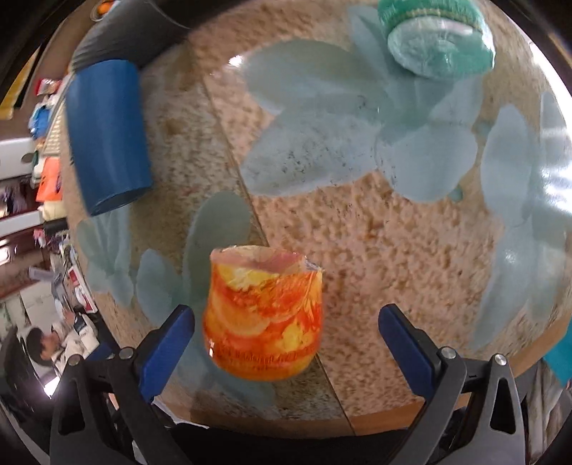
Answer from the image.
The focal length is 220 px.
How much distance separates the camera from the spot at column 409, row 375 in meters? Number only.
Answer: 0.070
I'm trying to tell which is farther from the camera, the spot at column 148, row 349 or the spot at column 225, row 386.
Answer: spot at column 225, row 386
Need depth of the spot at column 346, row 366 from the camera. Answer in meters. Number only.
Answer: 0.149
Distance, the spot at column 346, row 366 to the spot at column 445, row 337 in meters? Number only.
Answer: 0.082
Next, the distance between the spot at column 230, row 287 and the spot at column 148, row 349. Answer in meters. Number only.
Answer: 0.044
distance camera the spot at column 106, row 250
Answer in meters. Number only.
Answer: 0.193
